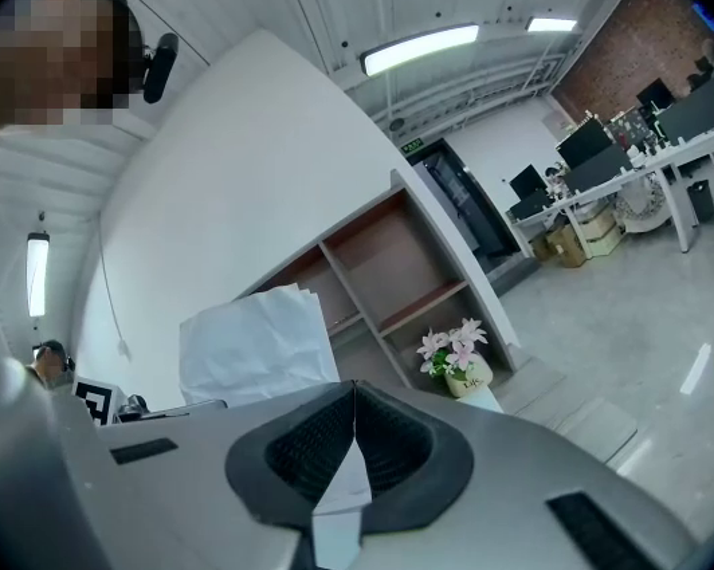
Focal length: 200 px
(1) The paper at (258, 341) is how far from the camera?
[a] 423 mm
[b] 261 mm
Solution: b
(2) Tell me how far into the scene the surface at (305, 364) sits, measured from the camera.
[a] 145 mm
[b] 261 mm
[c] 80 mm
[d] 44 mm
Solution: b
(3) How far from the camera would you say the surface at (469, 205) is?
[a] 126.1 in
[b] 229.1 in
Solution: a
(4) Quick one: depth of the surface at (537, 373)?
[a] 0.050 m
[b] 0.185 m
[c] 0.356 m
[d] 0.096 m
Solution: c
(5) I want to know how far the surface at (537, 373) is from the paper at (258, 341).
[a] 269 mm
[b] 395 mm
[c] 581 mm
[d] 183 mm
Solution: c
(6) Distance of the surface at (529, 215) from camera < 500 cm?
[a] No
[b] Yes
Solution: b
